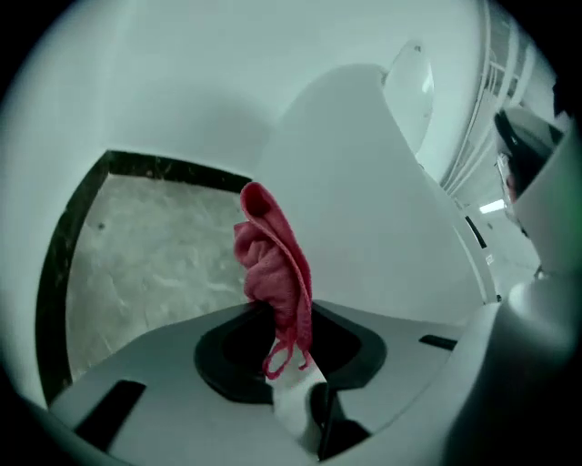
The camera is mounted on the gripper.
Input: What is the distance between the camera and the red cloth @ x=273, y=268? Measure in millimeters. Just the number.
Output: 89
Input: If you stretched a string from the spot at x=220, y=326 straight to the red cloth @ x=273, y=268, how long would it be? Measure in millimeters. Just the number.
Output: 47
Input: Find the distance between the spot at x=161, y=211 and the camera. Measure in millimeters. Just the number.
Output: 302
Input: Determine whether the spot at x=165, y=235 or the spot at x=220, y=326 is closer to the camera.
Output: spot at x=220, y=326
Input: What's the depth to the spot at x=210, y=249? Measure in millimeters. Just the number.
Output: 344
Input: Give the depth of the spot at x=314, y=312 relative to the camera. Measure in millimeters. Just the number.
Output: 79
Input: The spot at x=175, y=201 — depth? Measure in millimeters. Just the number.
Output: 352
